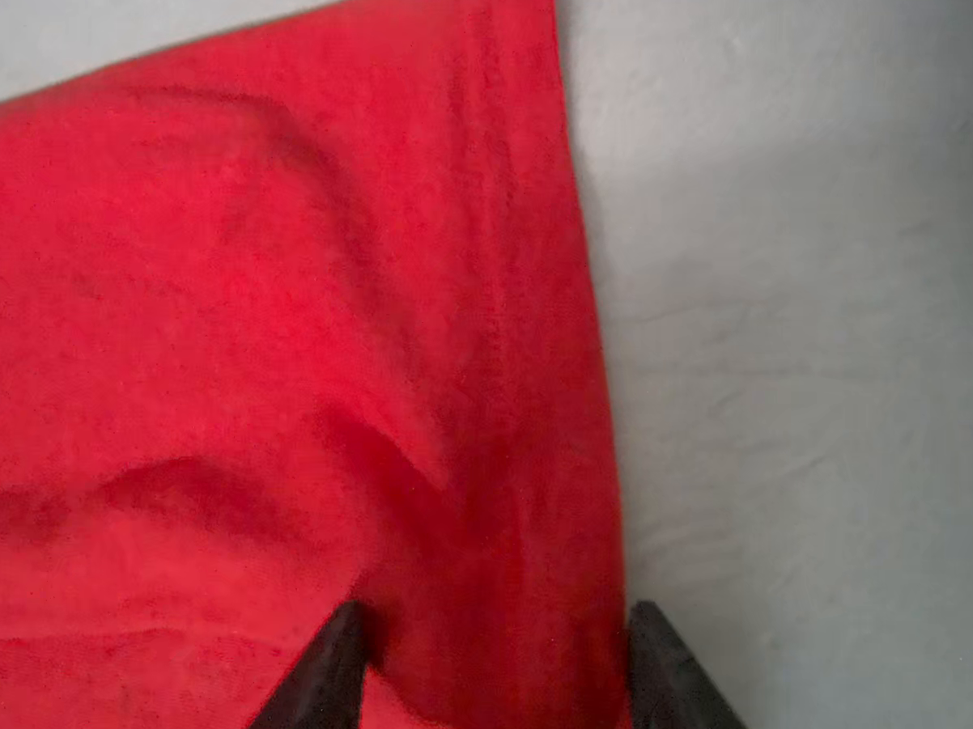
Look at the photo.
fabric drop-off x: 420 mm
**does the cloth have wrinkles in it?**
yes, it does

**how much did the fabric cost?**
i can't tell the price from a photo.

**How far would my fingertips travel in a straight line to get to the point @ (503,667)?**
0.012 meters away.

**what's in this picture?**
a wrinkled piece of red fabric lies on a plain grey surface, with two dark gripper tips at the bottom edge.

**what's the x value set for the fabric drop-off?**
the fabric drop-off x is 420 mm.

